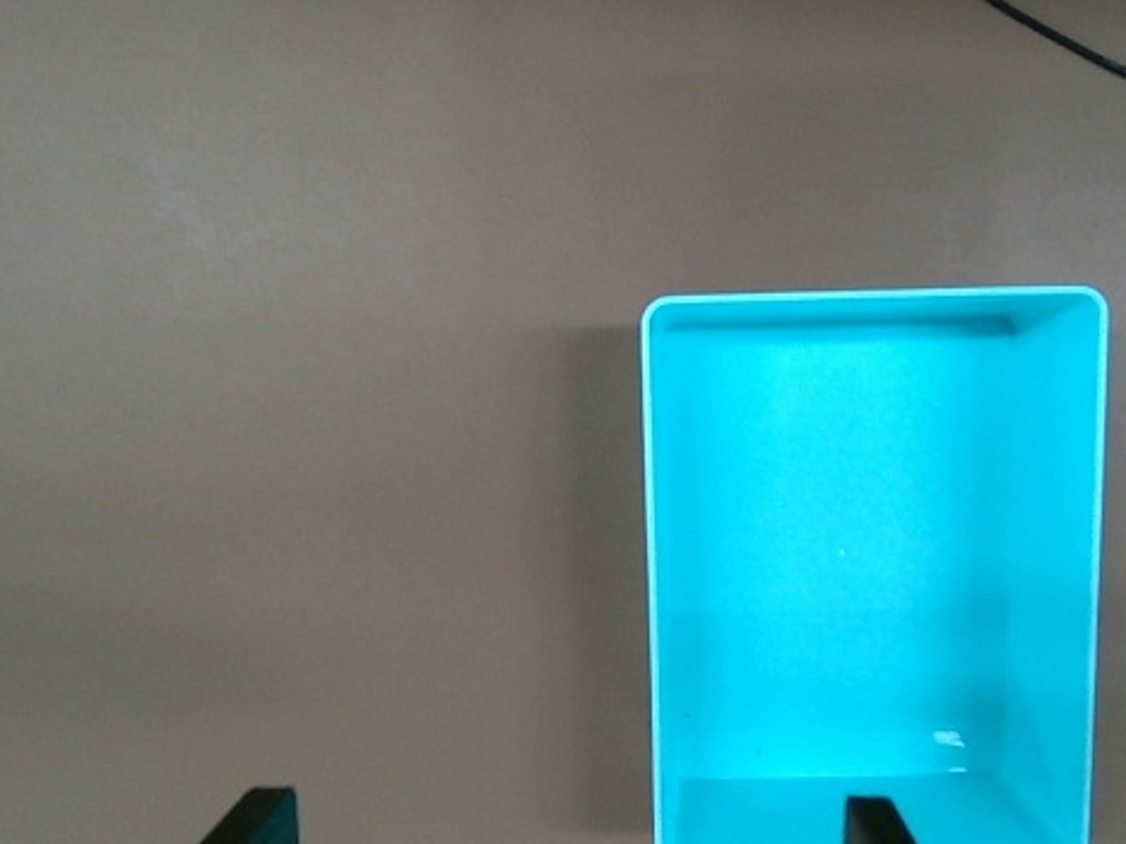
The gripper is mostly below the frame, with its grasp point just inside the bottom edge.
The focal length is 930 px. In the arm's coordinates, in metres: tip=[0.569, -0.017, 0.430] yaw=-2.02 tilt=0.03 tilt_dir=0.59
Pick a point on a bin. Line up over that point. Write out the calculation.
Bin: at (876, 306)
Going straight down, the gripper lands at: (635, 500)
Error right in the picture: about 0.132 m
Error up in the picture: about 0.113 m
Picture right, in the arm's axes = (cos(yaw), sin(yaw)) = (cos(-2.02), sin(-2.02)) = (-0.434, -0.901)
Picture up, in the arm's axes = (-sin(yaw), cos(yaw)) = (0.901, -0.434)
Move = error right * picture right + error up * picture up = 0.132 * (-0.434, -0.901) + 0.113 * (0.901, -0.434) = (0.045, -0.168) m
New position = tip + move = (0.569, -0.017) + (0.045, -0.168) = (0.614, -0.185) m
Distance to move = sqrt(0.045^2 + (-0.168)^2) = 0.174 m
Lined up before the move (within 0.02 m)? 0.174 >= 0.02, so no
